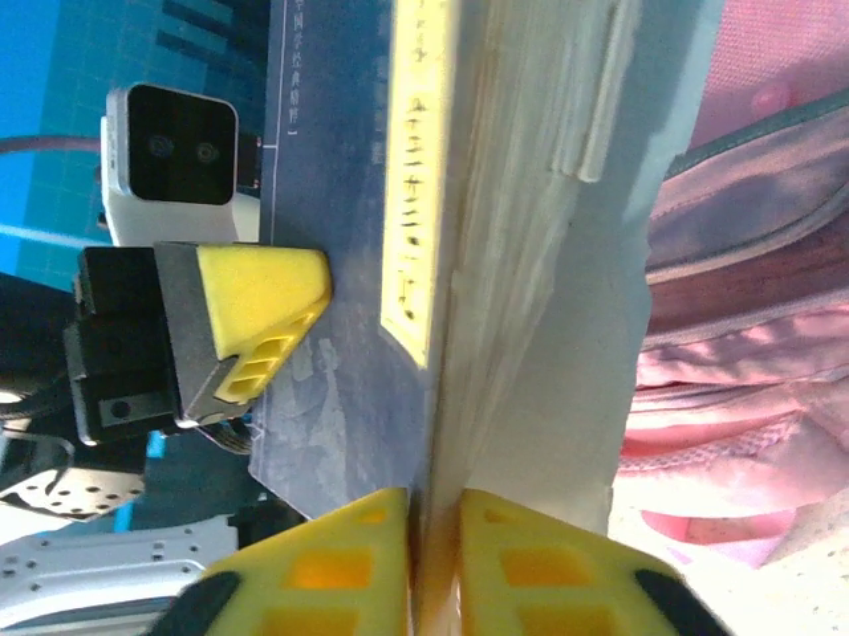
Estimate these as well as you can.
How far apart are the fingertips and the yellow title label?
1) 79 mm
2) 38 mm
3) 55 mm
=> 1) 79 mm
